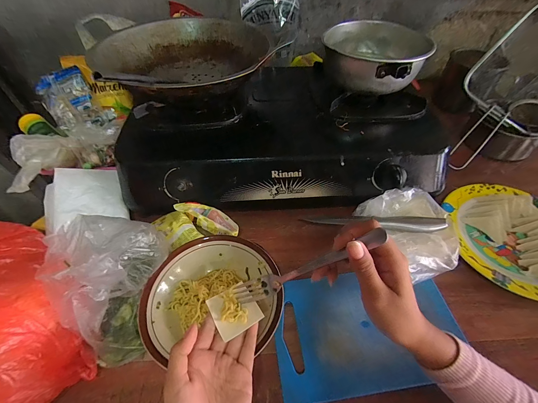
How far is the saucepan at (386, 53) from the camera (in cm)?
50.1
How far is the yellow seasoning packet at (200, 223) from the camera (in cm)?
44.3
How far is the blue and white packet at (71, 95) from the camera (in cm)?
52.4
